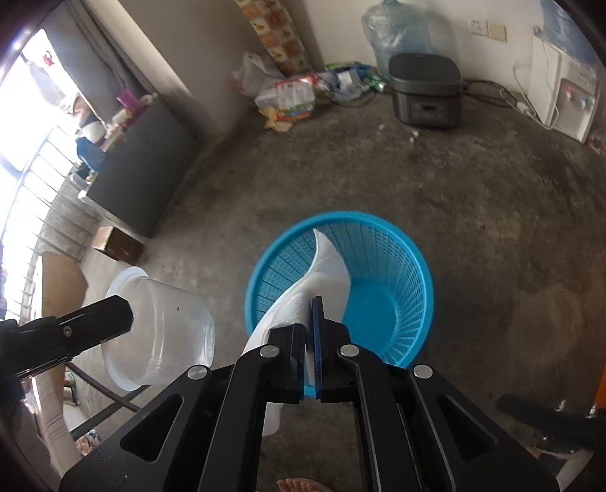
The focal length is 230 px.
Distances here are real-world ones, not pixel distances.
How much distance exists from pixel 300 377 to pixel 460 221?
0.538 meters

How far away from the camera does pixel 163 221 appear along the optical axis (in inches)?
35.27

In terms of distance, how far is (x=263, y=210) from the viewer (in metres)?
0.685

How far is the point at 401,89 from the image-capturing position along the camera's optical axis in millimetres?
505

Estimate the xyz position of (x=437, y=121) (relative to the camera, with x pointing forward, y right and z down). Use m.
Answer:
(0.541, 0.378, -0.383)

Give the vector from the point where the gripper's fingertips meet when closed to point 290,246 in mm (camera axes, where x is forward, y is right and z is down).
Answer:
(229, -31, -41)

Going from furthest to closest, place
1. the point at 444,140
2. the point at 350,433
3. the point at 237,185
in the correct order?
the point at 237,185, the point at 444,140, the point at 350,433

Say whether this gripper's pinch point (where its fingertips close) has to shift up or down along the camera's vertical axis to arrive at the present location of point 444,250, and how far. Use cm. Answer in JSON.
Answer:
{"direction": "up", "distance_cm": 3.5}

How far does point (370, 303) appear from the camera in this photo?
448 millimetres

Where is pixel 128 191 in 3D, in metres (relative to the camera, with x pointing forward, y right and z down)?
(0.743, -0.769, -0.246)

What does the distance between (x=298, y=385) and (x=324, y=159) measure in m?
0.705

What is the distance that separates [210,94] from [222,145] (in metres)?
0.283

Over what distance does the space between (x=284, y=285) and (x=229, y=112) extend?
3.425 ft

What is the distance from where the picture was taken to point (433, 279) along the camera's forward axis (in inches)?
17.09

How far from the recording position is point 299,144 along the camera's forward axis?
0.767 m

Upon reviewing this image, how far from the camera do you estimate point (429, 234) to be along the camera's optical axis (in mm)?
477

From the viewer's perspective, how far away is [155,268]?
0.782 m

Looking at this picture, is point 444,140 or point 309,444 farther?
point 444,140

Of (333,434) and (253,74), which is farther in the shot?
(253,74)

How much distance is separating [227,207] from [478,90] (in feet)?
3.736

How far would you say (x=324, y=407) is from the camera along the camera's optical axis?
1.309 ft

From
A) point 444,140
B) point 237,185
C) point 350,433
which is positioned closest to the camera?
point 350,433

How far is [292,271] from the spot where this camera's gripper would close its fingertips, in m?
0.254

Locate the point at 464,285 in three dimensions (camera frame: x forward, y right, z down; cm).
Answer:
(40.2, 32.1, 7.5)

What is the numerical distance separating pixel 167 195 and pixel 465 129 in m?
1.244

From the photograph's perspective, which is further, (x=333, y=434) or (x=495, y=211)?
(x=495, y=211)

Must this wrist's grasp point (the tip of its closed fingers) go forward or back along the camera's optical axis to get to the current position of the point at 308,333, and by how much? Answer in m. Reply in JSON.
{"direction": "back", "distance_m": 0.029}
